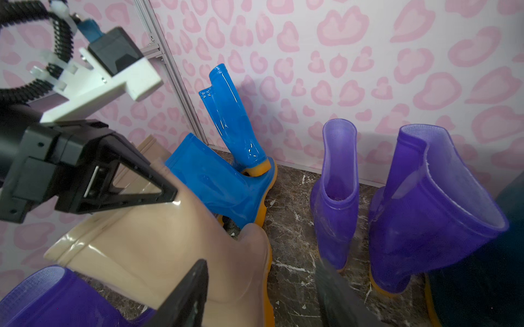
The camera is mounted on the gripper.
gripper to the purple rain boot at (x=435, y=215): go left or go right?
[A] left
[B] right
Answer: B
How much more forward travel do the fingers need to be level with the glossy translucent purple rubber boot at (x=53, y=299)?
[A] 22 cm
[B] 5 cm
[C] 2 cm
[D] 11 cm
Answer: B
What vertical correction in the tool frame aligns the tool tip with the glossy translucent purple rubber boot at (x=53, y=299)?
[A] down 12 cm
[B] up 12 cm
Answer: A
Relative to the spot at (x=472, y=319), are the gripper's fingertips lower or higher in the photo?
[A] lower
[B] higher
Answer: B
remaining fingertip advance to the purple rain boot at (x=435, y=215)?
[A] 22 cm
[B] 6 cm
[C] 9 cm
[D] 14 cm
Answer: C
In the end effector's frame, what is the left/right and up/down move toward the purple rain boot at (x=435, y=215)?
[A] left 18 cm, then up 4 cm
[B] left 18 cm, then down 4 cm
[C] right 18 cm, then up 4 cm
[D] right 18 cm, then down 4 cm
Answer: D
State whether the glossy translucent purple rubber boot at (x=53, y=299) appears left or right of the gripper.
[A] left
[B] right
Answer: A
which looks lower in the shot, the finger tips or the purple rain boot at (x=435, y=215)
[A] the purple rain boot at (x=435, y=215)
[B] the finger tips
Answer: B
